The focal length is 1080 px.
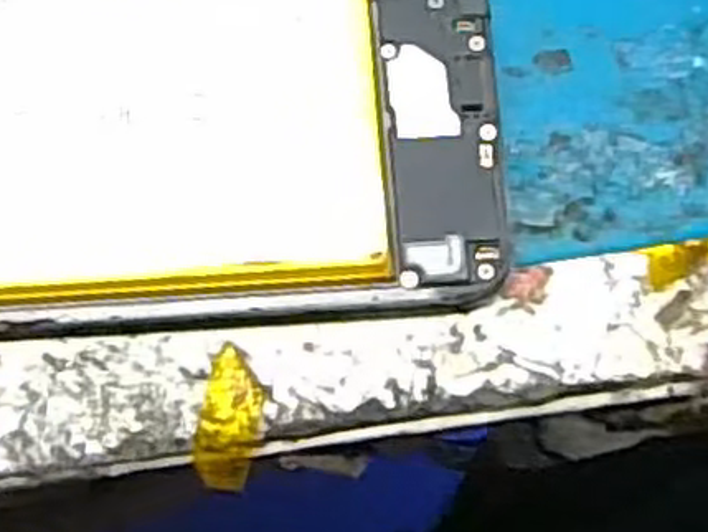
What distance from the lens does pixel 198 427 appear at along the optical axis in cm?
18.3

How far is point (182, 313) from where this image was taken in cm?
17.9

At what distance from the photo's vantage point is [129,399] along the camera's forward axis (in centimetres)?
18.3

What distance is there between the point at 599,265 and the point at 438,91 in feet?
0.134

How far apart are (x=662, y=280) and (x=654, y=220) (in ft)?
0.034

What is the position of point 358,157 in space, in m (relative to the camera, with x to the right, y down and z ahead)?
(0.001, -0.018, 0.183)

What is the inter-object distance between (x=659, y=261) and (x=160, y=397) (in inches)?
3.48

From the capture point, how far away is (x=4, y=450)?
180 millimetres

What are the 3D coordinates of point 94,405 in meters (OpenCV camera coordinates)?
(-0.044, 0.024, 0.183)

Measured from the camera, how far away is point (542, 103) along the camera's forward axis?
195 millimetres

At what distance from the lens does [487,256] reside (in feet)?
0.599

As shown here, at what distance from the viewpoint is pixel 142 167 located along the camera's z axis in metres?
0.181

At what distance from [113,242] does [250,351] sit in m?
0.030

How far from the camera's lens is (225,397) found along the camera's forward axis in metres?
0.184

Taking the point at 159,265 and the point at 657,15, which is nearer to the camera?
the point at 159,265

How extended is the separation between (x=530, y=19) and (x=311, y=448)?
0.086 m

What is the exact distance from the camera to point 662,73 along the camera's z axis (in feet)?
0.646

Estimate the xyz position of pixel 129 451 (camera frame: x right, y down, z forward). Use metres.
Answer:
(-0.038, 0.031, 0.183)

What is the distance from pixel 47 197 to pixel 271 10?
0.051 m
